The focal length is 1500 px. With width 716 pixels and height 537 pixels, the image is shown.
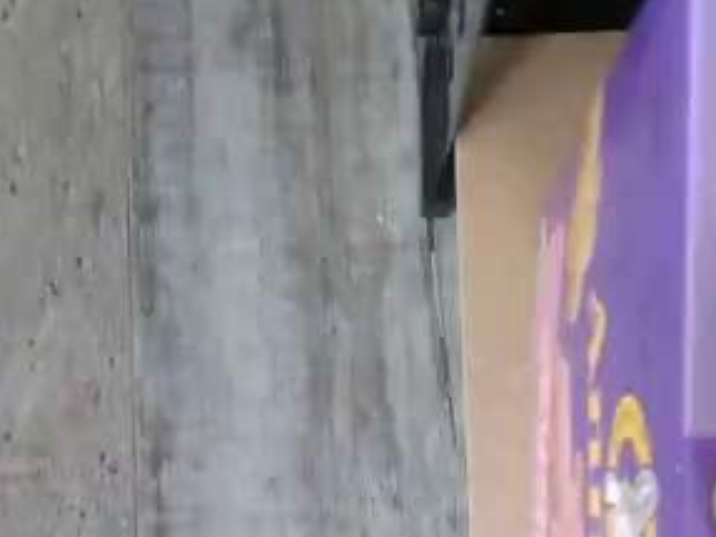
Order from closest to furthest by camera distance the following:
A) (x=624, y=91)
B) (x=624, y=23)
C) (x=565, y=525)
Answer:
(x=624, y=91), (x=565, y=525), (x=624, y=23)

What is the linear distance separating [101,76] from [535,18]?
142mm

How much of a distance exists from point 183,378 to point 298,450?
0.04 meters

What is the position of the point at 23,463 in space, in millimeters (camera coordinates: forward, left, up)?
(425, 94, -55)

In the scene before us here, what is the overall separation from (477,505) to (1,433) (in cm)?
14.8

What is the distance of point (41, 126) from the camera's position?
440 millimetres

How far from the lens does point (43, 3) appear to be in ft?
1.46

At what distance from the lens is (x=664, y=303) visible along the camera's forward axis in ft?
0.56

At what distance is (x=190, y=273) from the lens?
434mm

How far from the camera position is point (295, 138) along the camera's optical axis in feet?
1.45

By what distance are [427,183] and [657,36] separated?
239 mm

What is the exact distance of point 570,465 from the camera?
239 mm

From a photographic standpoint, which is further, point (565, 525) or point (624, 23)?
point (624, 23)

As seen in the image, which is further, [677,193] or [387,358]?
[387,358]

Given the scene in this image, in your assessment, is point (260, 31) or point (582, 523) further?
point (260, 31)

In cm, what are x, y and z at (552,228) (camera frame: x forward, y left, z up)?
(30.7, -4.0, 0.8)

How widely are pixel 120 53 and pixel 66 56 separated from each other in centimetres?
1.6

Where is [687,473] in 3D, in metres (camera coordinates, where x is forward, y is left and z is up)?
(0.157, -0.035, -0.021)

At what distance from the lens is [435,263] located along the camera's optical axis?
436mm

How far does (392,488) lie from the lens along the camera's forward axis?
426 mm

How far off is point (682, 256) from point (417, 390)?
272 millimetres

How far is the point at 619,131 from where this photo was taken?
20.8 centimetres

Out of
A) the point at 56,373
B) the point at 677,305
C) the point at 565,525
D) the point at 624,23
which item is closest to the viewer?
the point at 677,305
